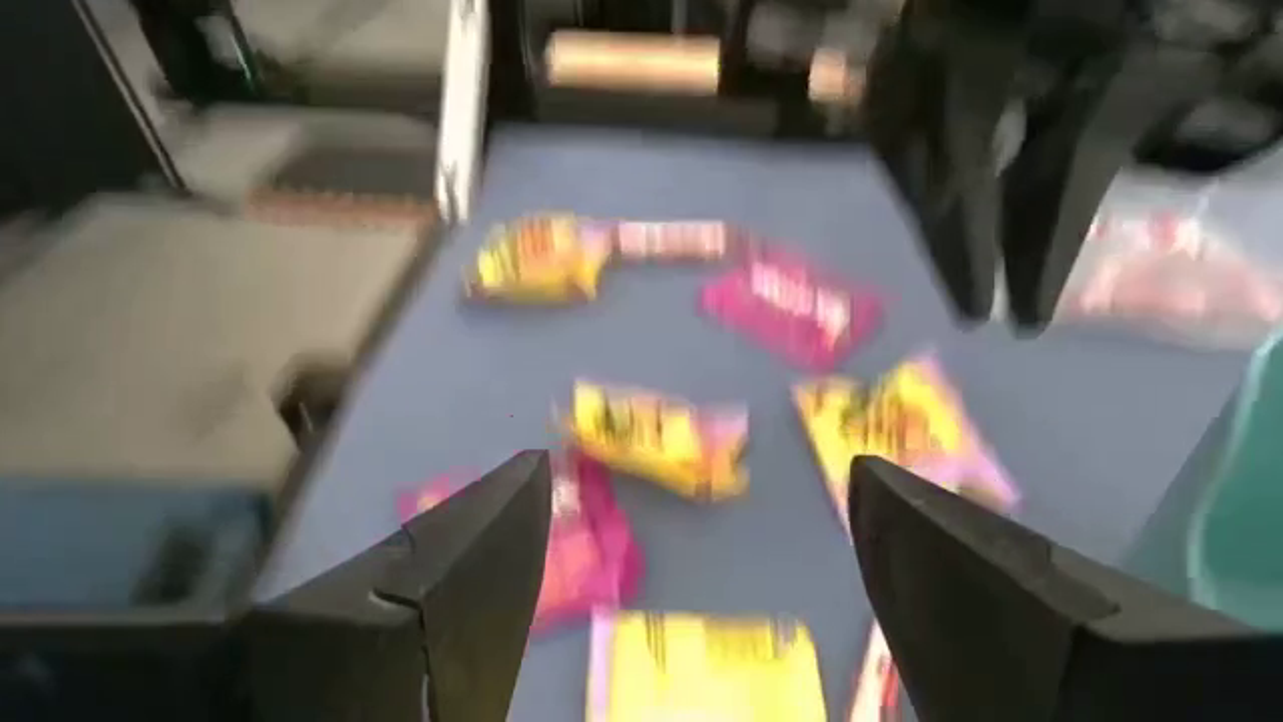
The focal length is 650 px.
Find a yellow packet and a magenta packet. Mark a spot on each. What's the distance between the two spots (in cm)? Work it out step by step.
Yellow packet: pixel (678, 664), depth ~ 21.4 cm
Magenta packet: pixel (804, 311), depth ~ 34.5 cm
Gap across the image ~ 14.7 cm
Depth gap = 34.5 - 21.4 = 13.1 cm
Distance = sqrt(gap across the image**2 + depth gap**2) = sqrt(14.7**2 + 13.1**2) = 19.7 cm
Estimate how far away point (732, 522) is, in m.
0.26
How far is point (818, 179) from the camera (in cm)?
44.5
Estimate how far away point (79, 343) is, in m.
1.43
